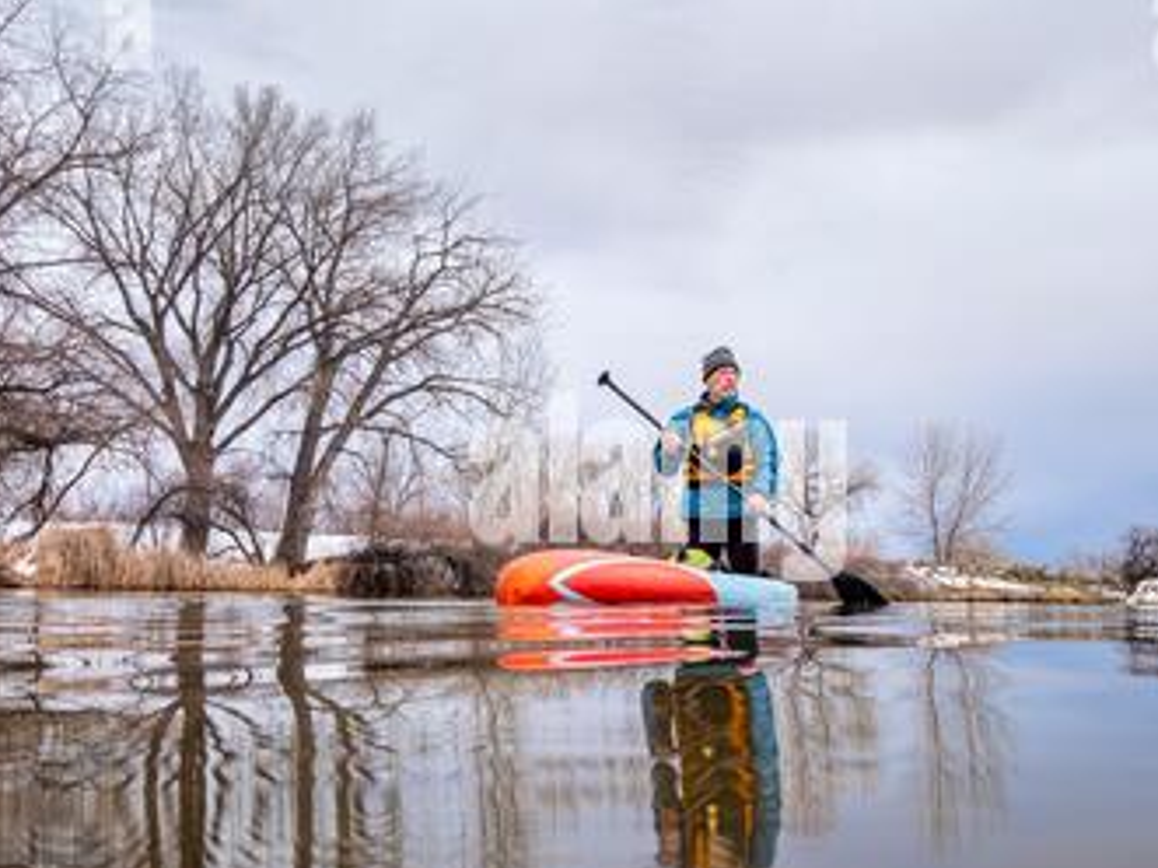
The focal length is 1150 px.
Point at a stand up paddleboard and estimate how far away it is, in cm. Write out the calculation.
Location: (634, 582)
Edges: (502, 575), (799, 596)
Size in pixels = sqrt((799 - 502)^2 + (596 - 575)^2) = 298 px
Actual size ≈ 129.2 cm
Depth = focal length * actual size / size in pixels = 1150 * 129.2 / 298 = 498.6 cm
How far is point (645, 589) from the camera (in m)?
4.94
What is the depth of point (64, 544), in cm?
726.0
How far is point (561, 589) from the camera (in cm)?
501.6
